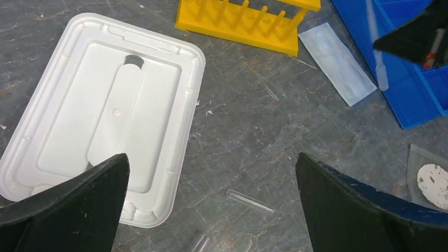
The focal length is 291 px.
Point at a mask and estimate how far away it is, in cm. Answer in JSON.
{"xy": [336, 63], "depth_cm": 57.5}
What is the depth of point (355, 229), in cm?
8.7
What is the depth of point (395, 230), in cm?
6.7
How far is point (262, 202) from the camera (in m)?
0.436
